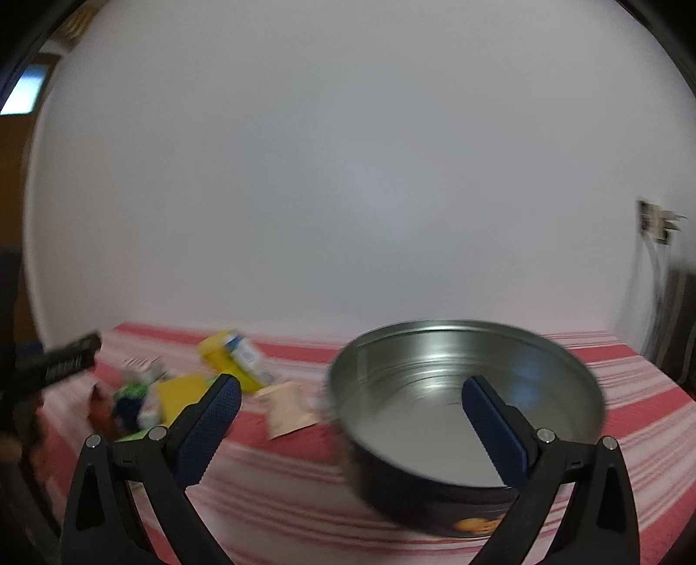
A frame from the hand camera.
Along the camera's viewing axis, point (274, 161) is 38.4 cm out.
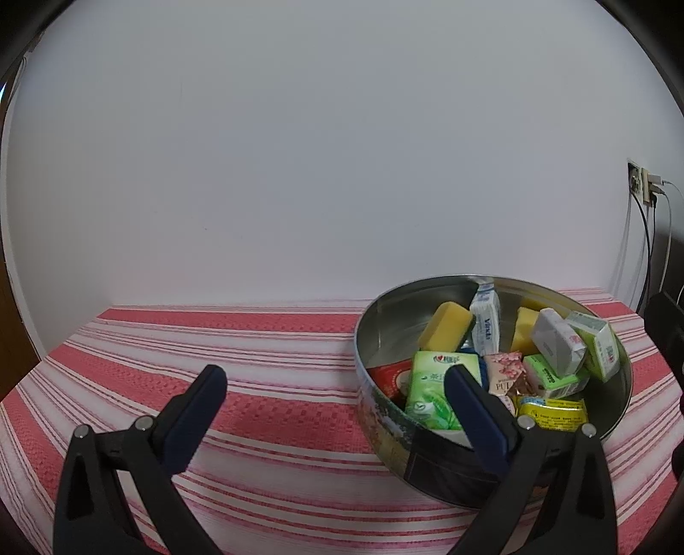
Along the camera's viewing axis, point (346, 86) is 27.9 cm out.
